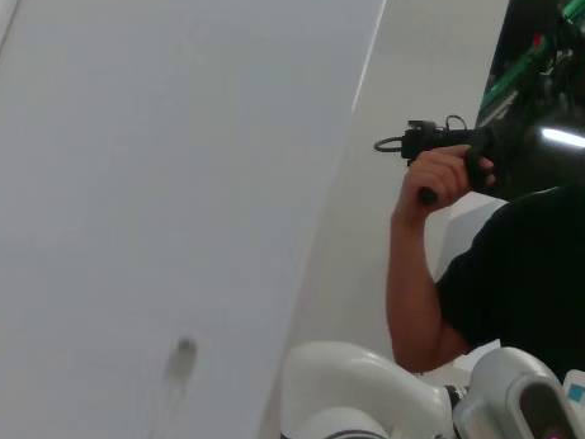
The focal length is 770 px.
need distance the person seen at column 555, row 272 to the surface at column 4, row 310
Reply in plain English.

Best guess: 65.9 centimeters.

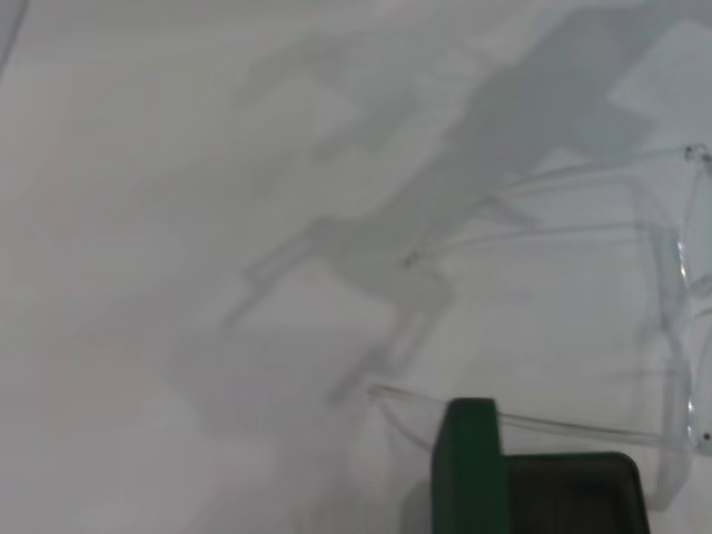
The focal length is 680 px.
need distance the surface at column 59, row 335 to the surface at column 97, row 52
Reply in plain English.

Best guess: 23.4 centimeters.

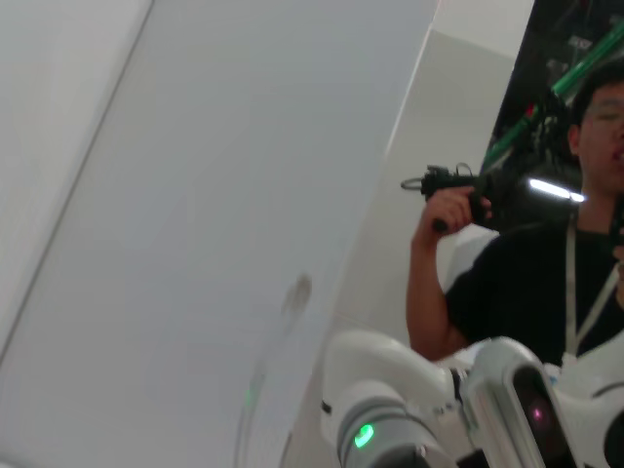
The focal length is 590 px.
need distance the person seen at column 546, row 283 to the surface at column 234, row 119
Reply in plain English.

Best guess: 56.9 centimeters.

